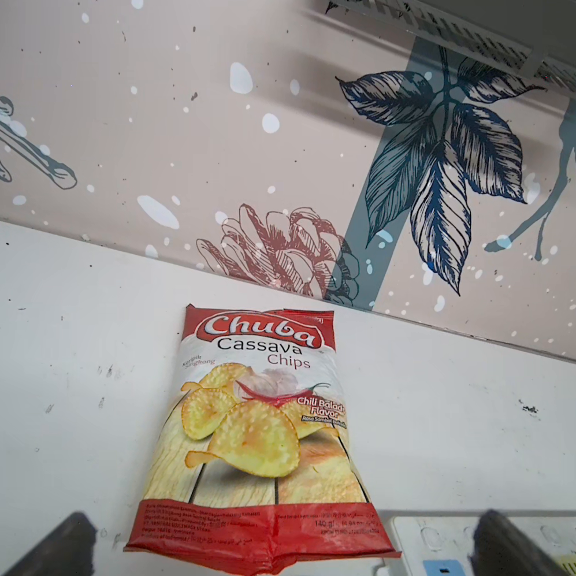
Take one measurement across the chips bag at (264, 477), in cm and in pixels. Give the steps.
True size ≈ 24.1 cm
Edges: (260, 573), (271, 311)
Size in the image = √((271 − 260)² + (573 − 311)²) = 262 px
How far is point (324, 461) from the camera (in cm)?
30.4
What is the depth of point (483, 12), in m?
0.332
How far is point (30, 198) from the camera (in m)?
0.547
